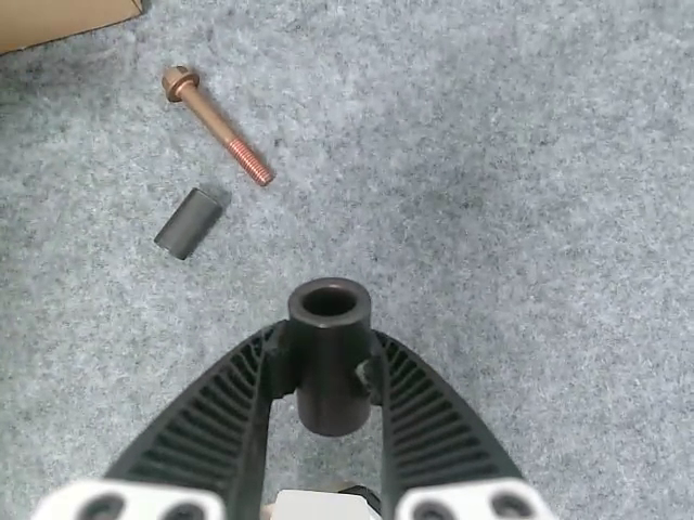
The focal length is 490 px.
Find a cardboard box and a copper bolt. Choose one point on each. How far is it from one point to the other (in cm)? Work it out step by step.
Cardboard box: at (29, 22), depth ≈ 24.7 cm
Copper bolt: at (179, 81), depth ≈ 25.1 cm
Gap across the image ≈ 8.1 cm
Depth gap = 25.1 - 24.7 = 0.4 cm
Total distance = √(gap across the image² + depth gap²) = √(8.1² + 0.4²) = 8.1 cm
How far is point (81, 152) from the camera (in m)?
0.261
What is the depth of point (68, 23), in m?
0.257
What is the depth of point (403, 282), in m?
0.260
